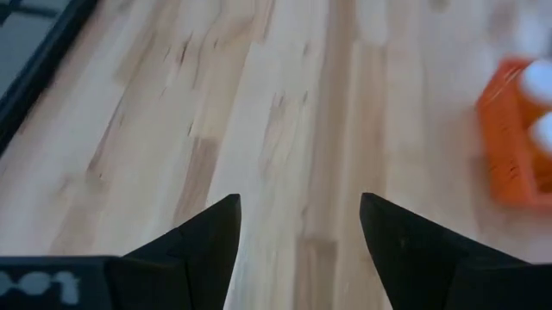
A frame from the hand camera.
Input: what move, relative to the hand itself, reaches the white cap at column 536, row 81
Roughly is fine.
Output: right: 0.23 meters / up: 0.03 meters / forward: 0.17 meters
